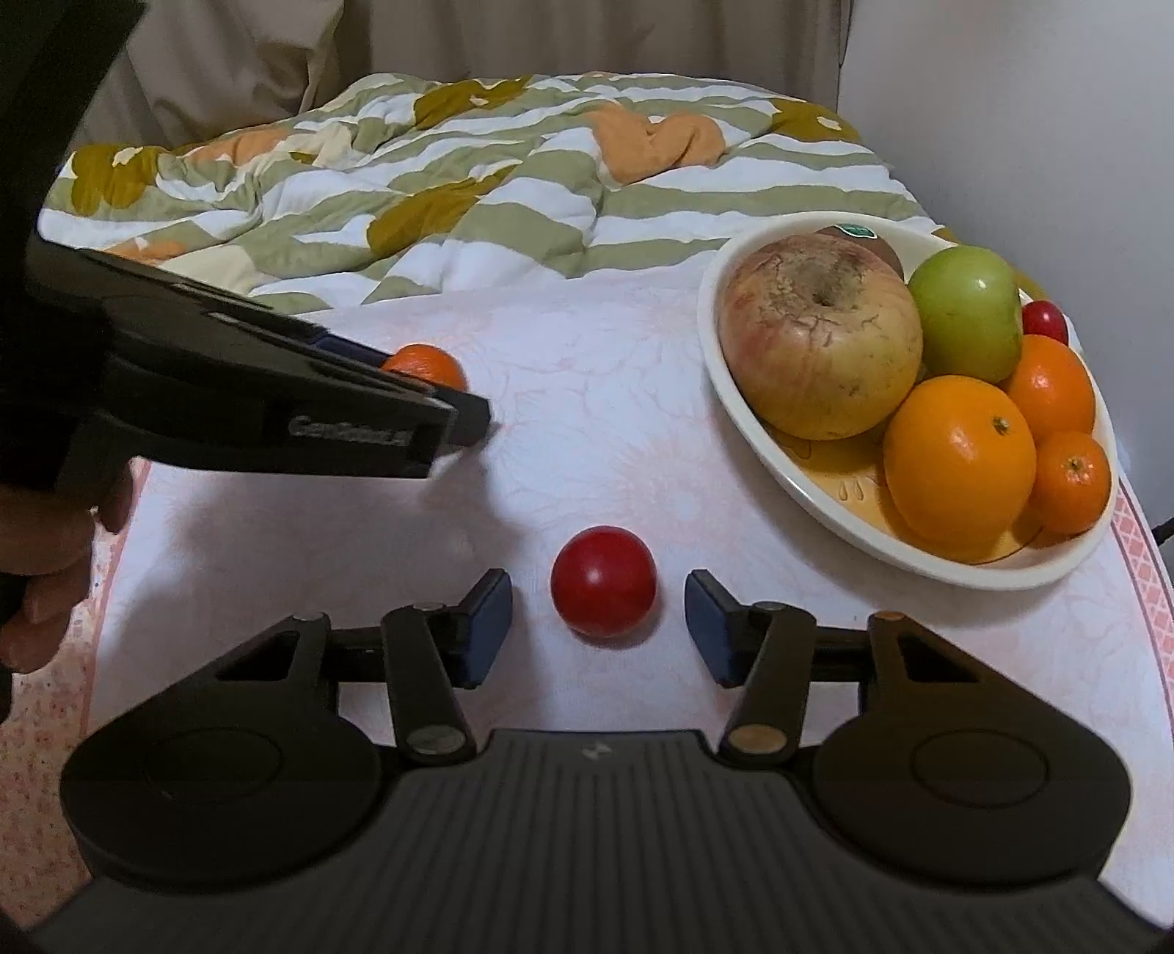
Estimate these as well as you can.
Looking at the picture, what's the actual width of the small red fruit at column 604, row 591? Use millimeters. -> I'd estimate 31 mm.
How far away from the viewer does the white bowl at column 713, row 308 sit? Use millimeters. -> 196 mm or so.
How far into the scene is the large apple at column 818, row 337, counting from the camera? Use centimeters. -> Its depth is about 15.2 cm.
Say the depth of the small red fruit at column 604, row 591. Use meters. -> Roughly 0.146 m from the viewpoint.
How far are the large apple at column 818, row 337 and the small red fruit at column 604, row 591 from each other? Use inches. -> Around 3.8 in.
